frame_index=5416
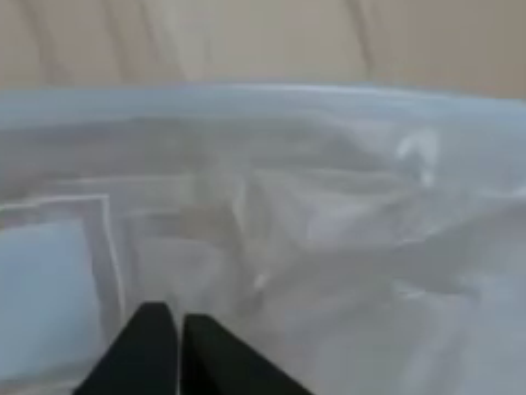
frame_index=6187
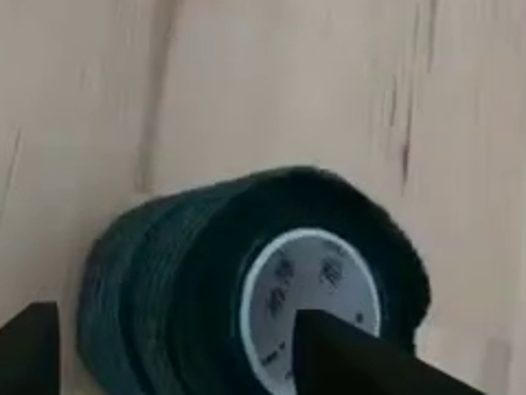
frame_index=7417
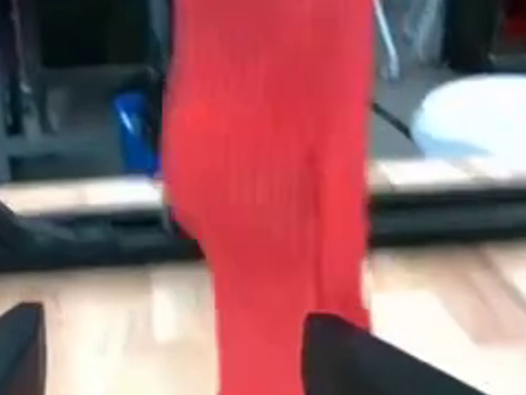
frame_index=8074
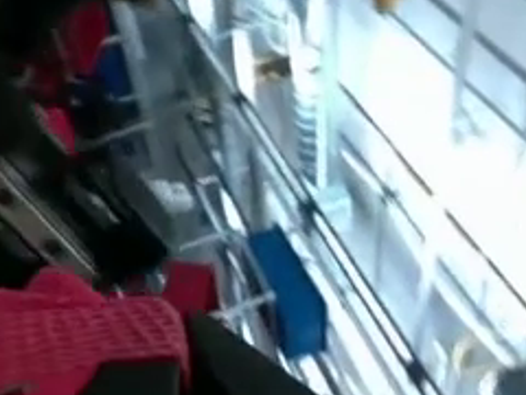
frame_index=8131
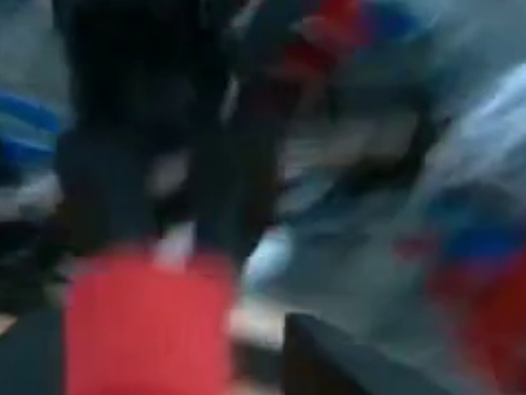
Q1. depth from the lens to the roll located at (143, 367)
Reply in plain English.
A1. It's roughly 16.7 cm from the lens.

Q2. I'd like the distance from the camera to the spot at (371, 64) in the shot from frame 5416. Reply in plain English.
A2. The depth is 13.7 cm.

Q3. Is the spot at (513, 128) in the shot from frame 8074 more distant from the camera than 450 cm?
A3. no

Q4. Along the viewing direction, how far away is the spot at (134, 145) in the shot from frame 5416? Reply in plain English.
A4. That's 12.3 cm.

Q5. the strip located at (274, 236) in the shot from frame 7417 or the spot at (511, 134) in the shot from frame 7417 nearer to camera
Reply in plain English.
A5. I'd say the strip located at (274, 236) in the shot from frame 7417.

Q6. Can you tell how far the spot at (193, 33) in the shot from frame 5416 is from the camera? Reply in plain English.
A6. Estimated at 12.6 cm.

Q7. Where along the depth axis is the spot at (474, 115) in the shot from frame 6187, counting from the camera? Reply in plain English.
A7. Roughly 23.3 cm from the viewpoint.

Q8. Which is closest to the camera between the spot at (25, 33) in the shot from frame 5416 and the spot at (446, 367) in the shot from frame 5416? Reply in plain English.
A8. The spot at (25, 33) in the shot from frame 5416.

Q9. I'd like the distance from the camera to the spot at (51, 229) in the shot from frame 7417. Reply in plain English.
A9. Depth: 50.2 cm.

